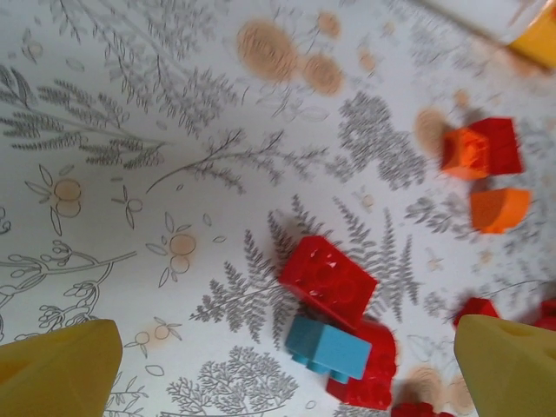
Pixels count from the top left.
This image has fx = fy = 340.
Of point (301, 41) and the light-blue plastic brick at (328, 347), which has the smaller depth? Answer: light-blue plastic brick at (328, 347)
Of point (107, 371) and point (214, 361), which has the smaller depth? Answer: point (107, 371)
Of point (419, 17) and point (377, 228), which has the smaller depth? Answer: point (377, 228)
Could you tell me how far apart point (419, 17) and the light-blue plastic brick at (328, 347) really are? Use cm. Just the number. Answer: 27.0
Along the viewing direction, how far away is point (31, 160)? Use cm. Just the number. Answer: 14.9
